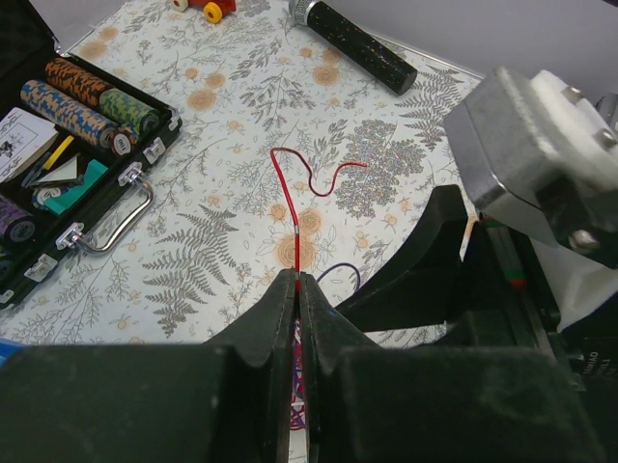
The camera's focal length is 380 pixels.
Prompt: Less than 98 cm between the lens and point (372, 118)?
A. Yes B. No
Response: A

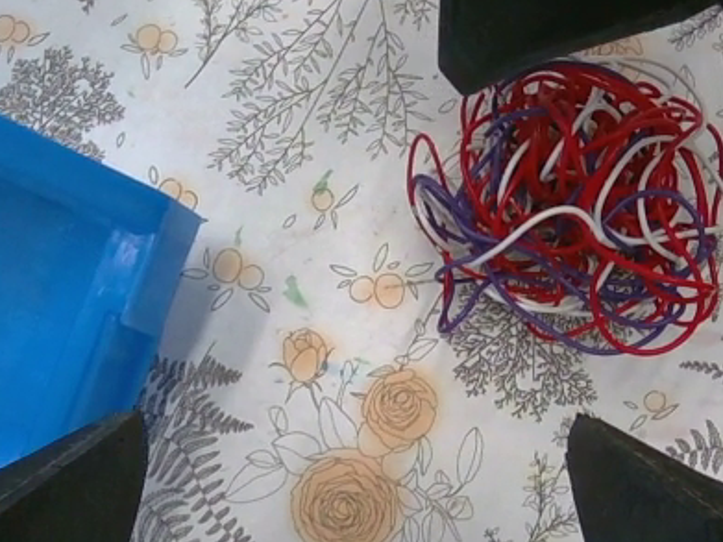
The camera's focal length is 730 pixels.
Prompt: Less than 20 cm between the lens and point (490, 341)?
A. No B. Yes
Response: A

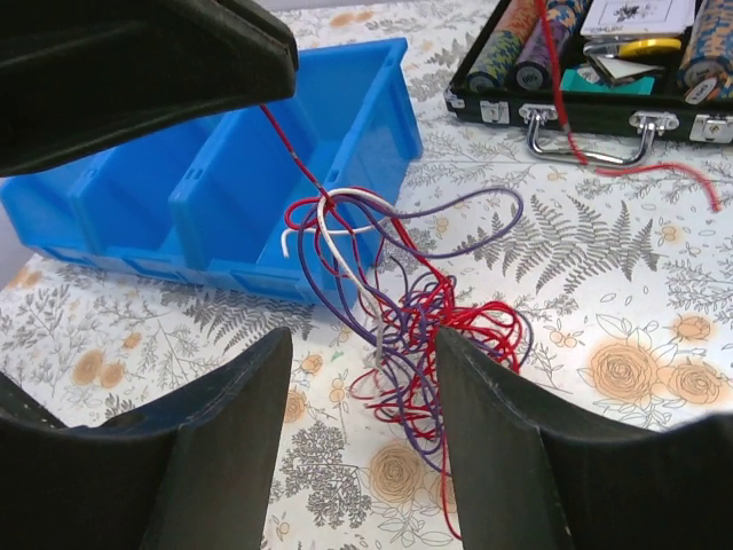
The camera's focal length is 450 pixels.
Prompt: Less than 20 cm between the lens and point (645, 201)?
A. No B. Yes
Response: A

